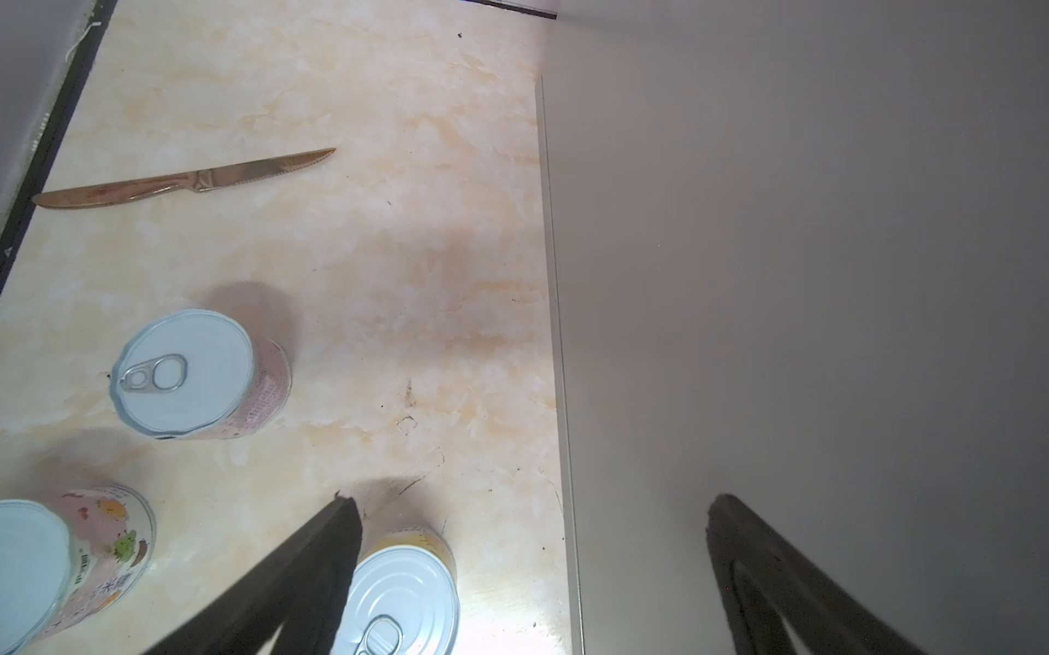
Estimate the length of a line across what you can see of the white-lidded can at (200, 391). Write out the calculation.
Actual size ≈ 7.5 cm
Opposite edges: (200, 309), (200, 438)
Apparent size = 438 − 309 = 129 px
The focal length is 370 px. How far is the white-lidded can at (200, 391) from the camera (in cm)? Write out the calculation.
Distance = focal length × actual size ÷ apparent size = 370 × 7.5 ÷ 129 = 21.5 cm
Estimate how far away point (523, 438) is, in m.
0.316
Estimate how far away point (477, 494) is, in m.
0.294
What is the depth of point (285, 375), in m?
0.281
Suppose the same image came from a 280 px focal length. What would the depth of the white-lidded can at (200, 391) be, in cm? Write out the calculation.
Distance = focal length × actual size ÷ apparent size = 280 × 7.5 ÷ 129 = 16.3 cm
